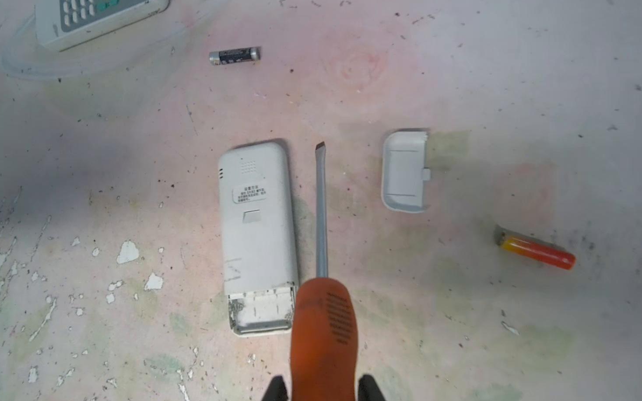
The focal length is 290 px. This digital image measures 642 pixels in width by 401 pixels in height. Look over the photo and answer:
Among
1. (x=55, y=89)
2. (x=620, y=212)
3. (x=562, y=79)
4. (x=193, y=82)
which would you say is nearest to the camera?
(x=620, y=212)

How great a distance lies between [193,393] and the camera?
216mm

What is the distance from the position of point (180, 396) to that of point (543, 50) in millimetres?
366

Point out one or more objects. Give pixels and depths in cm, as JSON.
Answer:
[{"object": "black battery", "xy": [234, 56], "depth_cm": 26.1}, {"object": "white remote", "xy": [257, 220], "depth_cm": 21.9}, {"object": "orange battery", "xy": [537, 249], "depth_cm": 19.1}, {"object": "detached cover", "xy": [405, 172], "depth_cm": 22.3}, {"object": "screwdriver", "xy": [321, 220], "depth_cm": 21.5}]

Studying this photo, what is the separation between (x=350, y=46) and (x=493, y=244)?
7.14 inches

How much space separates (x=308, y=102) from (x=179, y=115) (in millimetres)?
117

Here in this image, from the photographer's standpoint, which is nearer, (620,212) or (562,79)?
(620,212)

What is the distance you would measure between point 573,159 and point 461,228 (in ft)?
0.287

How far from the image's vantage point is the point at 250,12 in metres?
0.277

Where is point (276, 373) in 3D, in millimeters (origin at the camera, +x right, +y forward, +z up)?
(-32, 210, -120)

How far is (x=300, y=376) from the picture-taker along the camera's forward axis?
0.242 ft

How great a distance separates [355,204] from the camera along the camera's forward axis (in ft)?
0.741

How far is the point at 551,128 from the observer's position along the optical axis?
8.45 inches

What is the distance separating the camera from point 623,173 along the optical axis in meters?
0.201

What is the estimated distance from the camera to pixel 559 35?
228mm

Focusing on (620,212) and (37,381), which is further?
(37,381)

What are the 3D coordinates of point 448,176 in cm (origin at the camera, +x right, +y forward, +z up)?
(9.3, 21.9, 1.5)

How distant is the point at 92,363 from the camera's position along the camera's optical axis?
0.234 metres
